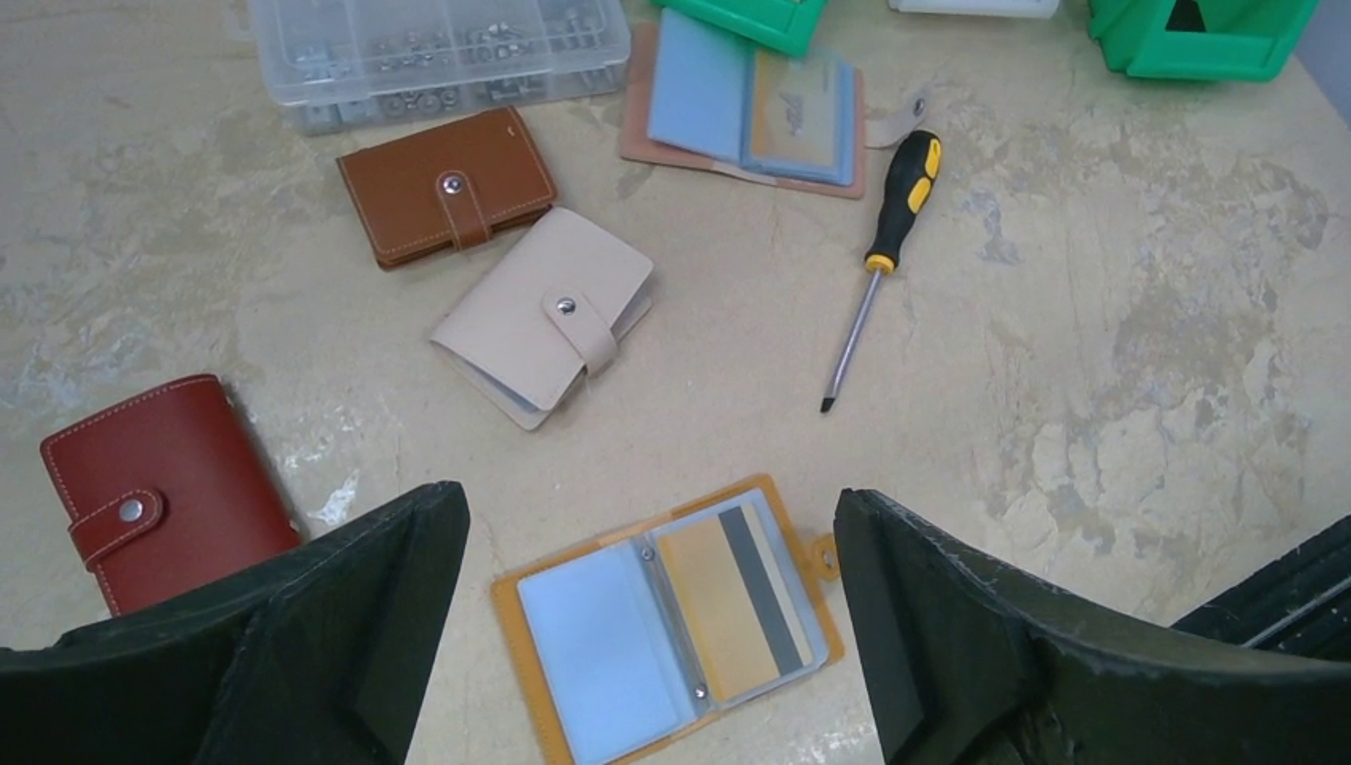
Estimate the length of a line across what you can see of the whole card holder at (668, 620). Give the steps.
Physical span ≈ 10.3 cm
Opposite edges: (639, 523), (716, 717)
Span in the image = √((716 − 639)² + (717 − 523)²) = 209 px
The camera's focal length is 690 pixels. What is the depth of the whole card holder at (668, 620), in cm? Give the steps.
Distance from the camera = focal length × physical span ÷ span in the image = 690 × 10.3 ÷ 209 = 34.0 cm
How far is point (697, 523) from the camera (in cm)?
35.3
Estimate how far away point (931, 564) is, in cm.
9.7
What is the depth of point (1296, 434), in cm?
45.0
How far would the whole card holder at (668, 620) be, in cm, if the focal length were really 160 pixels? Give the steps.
Distance from the camera = focal length × physical span ÷ span in the image = 160 × 10.3 ÷ 209 = 7.9 cm
